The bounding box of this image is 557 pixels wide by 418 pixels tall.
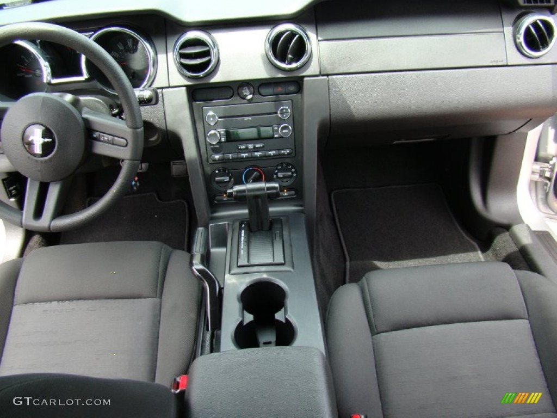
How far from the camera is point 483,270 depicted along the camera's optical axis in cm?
122

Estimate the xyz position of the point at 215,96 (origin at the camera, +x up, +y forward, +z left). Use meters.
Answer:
(0.36, 1.32, 0.20)

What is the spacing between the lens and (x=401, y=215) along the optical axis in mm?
2043

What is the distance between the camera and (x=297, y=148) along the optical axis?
4.61 ft

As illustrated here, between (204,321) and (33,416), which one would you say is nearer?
(33,416)

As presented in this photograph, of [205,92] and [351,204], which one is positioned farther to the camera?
[351,204]

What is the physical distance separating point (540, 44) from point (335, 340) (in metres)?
1.16

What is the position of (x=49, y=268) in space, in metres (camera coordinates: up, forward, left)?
(-0.18, 1.24, 0.68)

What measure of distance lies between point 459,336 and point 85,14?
139 cm

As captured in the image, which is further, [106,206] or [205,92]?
[205,92]

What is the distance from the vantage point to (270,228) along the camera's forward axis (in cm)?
134

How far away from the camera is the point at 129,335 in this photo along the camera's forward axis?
112 cm

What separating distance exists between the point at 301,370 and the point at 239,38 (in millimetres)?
973

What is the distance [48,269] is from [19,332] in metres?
0.19

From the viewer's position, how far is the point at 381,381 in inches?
41.6

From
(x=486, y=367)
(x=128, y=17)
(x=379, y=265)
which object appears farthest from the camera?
(x=379, y=265)

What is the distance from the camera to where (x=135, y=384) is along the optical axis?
681 mm

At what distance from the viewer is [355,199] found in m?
2.12

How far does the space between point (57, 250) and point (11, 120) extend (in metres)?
0.43

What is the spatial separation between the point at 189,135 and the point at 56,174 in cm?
42

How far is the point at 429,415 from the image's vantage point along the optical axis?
3.29 ft

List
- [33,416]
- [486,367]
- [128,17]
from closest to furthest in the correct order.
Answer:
[33,416] < [486,367] < [128,17]

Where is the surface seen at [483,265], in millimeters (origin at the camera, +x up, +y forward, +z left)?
(-170, 1238, -613)
